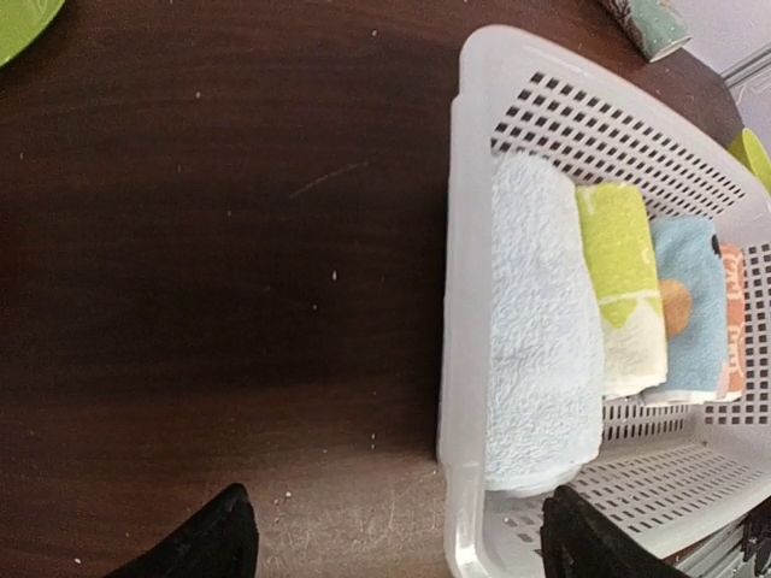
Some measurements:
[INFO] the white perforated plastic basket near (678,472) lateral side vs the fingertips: right
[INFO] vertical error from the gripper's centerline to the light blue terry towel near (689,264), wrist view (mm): up 14
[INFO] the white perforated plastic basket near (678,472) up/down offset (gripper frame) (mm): down 120
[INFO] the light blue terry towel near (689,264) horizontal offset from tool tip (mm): right 204
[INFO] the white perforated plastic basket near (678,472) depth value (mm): 227
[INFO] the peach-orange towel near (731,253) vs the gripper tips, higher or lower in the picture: higher
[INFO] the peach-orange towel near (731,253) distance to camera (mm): 260
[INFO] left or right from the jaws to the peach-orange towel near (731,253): right
